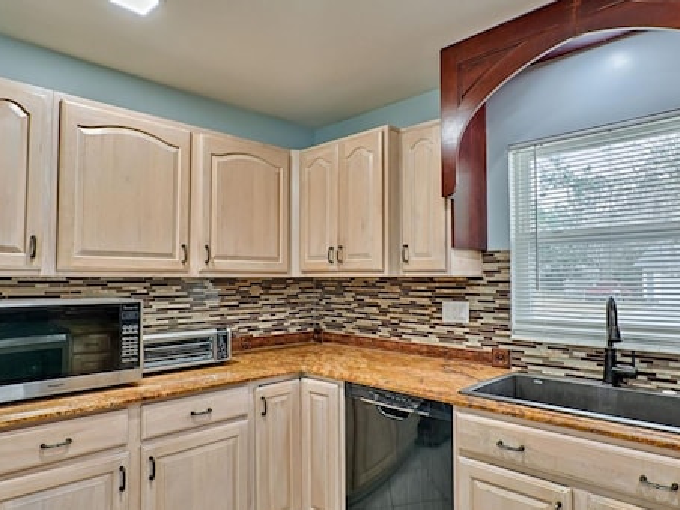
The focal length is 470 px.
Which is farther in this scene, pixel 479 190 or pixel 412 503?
pixel 479 190

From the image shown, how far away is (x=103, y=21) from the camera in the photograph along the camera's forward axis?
6.39ft

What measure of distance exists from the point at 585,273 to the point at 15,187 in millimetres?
2412

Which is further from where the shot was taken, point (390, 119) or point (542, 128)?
point (390, 119)

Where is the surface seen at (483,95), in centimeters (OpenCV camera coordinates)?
(62, -69, 211)

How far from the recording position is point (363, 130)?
311 centimetres

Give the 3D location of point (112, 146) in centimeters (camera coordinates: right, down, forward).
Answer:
(-101, -48, 208)

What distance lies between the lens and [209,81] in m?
2.56

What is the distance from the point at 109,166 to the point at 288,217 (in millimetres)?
1032

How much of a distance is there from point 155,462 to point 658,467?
1731mm

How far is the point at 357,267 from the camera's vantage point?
2.56 metres

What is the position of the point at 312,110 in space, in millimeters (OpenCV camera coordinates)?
(-181, -908, 3026)

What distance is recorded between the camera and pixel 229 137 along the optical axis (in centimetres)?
249

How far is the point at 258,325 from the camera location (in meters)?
2.98

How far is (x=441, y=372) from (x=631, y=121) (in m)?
1.34

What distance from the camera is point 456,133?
7.24 feet

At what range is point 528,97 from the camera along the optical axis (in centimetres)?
237

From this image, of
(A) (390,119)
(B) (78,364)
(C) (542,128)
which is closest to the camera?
(B) (78,364)

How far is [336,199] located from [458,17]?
107 cm

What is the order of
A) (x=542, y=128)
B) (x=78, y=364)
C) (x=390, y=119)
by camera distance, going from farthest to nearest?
(x=390, y=119) → (x=542, y=128) → (x=78, y=364)

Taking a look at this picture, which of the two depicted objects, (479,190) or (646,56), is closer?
(646,56)

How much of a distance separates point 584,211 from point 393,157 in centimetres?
93

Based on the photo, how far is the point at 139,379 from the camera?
1.95 metres
